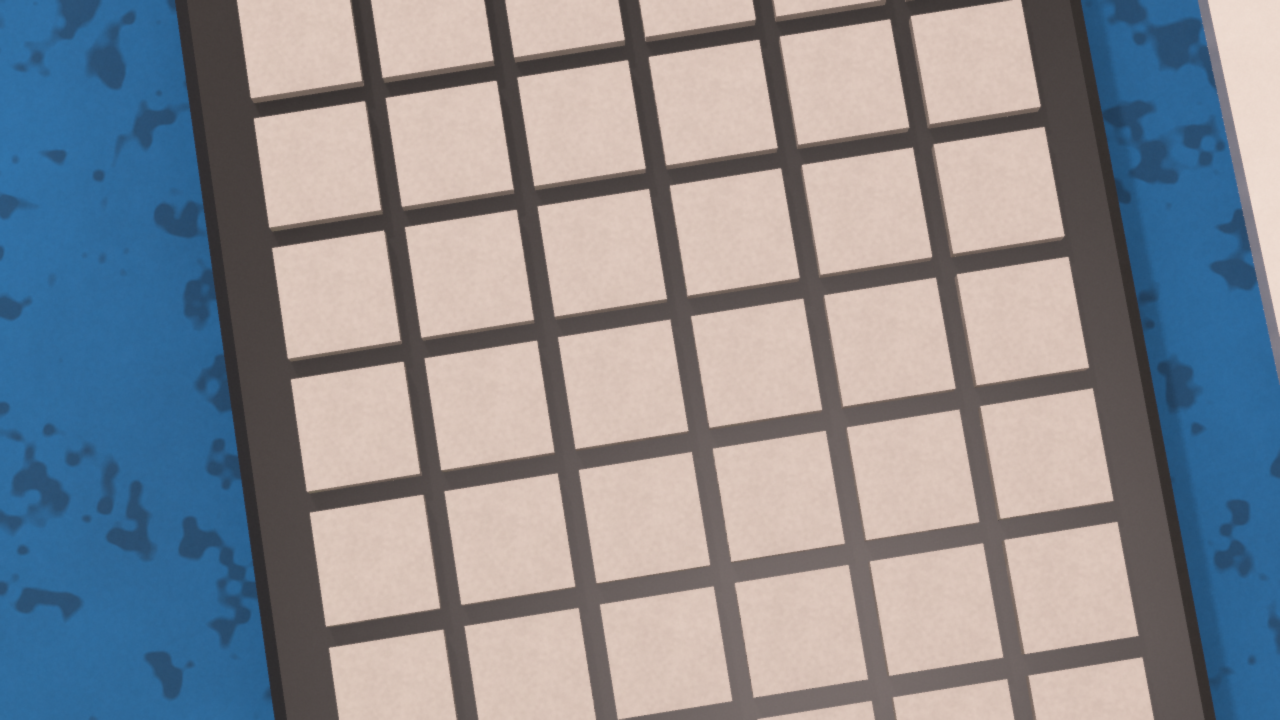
the point at (789, 591) distance from lens = 37.1cm.
3D distance between the point at (531, 540) and the point at (789, 591) = 3.7cm.
real distance the point at (882, 712) to the point at (381, 202) = 10.1cm.
real distance the point at (258, 485) to the point at (414, 446) = 2.3cm.
the point at (258, 485) z-depth = 37.6cm.
the point at (414, 446) camera distance = 37.4cm.
depth to the point at (663, 601) = 37.1cm.
